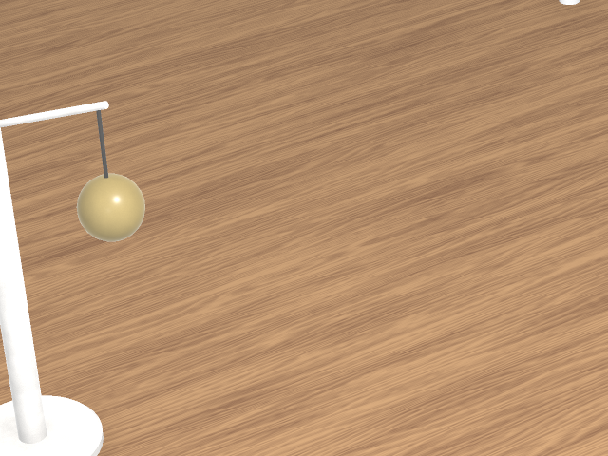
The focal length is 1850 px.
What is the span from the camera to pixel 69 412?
1747 mm

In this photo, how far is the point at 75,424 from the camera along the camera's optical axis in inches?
68.15

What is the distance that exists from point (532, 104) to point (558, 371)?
22.19 inches

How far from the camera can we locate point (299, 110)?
2288 mm

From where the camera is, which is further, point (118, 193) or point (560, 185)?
point (560, 185)

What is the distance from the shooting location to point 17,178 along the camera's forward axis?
217.6 cm

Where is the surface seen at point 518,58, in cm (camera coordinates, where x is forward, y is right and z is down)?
(238.3, 27.6, -21.9)

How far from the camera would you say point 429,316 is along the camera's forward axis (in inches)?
74.05

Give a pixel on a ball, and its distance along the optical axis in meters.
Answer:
(110, 207), 1.507 meters

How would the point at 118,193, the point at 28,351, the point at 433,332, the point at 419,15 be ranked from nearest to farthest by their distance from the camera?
1. the point at 118,193
2. the point at 28,351
3. the point at 433,332
4. the point at 419,15

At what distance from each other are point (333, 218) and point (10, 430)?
0.496 meters

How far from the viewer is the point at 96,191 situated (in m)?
1.512

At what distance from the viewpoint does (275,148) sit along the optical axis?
7.238 ft

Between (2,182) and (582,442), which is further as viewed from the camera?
(582,442)

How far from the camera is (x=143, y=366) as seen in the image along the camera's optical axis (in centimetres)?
183.1

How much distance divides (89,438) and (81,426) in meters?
0.022

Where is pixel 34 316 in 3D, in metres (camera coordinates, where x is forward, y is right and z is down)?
(1.918, -0.280, 0.092)

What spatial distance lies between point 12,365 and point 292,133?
2.191 feet
